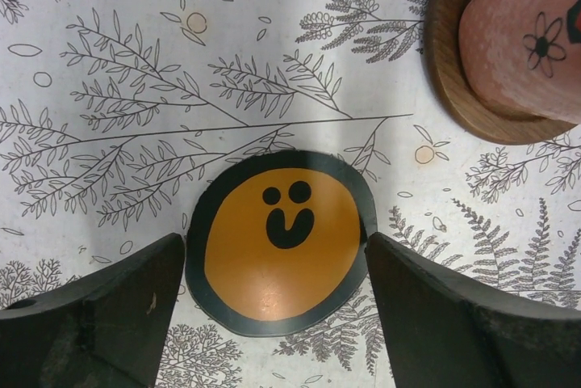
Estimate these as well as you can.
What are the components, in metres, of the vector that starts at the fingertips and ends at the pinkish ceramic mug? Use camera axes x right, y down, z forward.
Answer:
(0.069, -0.059, -0.058)
